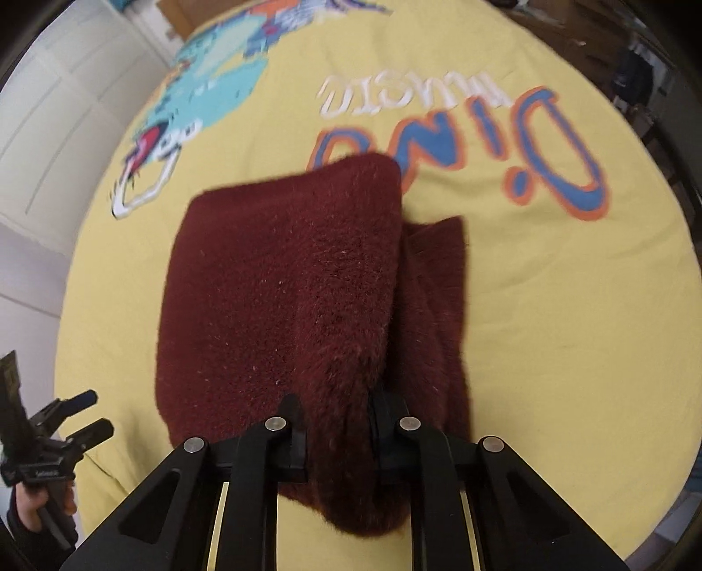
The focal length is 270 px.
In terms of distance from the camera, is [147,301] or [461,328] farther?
[147,301]

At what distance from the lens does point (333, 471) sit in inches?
3.29

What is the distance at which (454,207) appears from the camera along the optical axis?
21.7 centimetres

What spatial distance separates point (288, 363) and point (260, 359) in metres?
0.02

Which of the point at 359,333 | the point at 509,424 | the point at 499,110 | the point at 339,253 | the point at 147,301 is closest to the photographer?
the point at 359,333

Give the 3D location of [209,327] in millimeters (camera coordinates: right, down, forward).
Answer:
(-98, 19, 179)

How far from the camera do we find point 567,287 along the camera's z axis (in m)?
0.17

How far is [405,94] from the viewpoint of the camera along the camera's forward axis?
276mm

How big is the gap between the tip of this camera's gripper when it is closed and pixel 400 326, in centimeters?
3.9

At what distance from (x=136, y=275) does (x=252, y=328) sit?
303mm

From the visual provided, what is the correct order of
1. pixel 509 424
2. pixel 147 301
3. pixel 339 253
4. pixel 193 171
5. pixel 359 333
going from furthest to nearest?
1. pixel 193 171
2. pixel 147 301
3. pixel 509 424
4. pixel 339 253
5. pixel 359 333

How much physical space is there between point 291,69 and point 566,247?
534mm

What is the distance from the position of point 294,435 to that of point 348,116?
343 millimetres

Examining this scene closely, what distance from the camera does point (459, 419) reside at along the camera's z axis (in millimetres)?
164

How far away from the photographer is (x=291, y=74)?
366mm

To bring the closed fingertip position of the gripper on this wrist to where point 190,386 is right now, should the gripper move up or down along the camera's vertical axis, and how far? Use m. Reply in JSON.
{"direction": "down", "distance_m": 0.026}

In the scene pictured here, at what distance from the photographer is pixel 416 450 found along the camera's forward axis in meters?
0.07

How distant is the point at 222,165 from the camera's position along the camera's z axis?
32.2cm

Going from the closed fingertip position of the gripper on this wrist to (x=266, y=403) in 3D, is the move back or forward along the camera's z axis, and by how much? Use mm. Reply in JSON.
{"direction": "forward", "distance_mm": 21}

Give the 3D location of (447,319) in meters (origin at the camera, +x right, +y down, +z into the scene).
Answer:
(0.072, 0.013, 0.183)

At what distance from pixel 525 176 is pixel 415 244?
0.14m

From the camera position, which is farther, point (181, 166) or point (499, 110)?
point (181, 166)

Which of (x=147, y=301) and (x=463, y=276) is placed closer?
(x=463, y=276)

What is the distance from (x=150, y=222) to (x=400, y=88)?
427 millimetres

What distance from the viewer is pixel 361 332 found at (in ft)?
0.38

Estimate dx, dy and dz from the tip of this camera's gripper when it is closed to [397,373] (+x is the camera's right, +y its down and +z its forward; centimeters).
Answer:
(2.5, 0.0, 0.4)

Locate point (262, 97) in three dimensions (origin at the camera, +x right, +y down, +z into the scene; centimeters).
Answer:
(-14.5, -35.5, 35.9)
